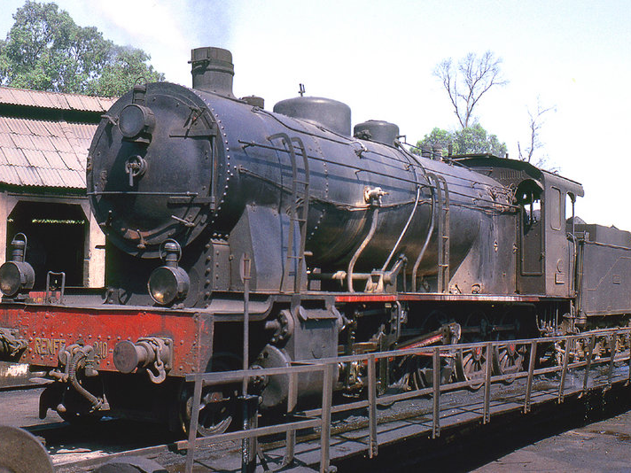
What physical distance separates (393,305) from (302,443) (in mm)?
2394

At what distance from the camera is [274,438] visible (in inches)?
242

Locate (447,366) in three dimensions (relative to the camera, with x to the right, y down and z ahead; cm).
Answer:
(170, 166, 878)

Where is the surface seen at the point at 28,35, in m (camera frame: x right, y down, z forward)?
(-18.02, -12.62, 43.58)

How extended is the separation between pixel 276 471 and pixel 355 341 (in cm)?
318

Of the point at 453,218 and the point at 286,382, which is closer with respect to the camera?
the point at 286,382

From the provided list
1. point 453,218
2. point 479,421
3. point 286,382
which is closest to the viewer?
point 286,382

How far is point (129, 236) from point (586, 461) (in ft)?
17.8

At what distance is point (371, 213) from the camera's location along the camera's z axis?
7.92 metres

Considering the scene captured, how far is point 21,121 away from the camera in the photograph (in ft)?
53.8

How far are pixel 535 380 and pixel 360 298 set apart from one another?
15.9 feet

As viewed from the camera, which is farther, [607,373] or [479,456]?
[607,373]

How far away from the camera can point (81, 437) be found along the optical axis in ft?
22.1

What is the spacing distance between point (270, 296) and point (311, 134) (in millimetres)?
2266

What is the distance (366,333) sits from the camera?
25.9ft

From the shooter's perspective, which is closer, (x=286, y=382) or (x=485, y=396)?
(x=286, y=382)

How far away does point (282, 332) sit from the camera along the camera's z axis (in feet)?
19.5

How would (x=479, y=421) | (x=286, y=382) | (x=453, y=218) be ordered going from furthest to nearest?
(x=453, y=218), (x=479, y=421), (x=286, y=382)

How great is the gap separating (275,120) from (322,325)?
2210 millimetres

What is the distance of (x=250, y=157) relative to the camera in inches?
247

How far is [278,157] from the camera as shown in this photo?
668cm

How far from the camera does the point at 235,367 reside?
6.18m

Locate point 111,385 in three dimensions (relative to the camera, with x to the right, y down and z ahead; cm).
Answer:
(-184, 134, 622)
